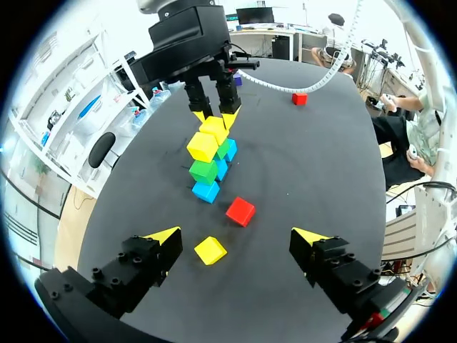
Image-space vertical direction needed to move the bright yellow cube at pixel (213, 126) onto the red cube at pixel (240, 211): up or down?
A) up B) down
B)
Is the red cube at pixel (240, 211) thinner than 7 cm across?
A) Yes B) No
A)
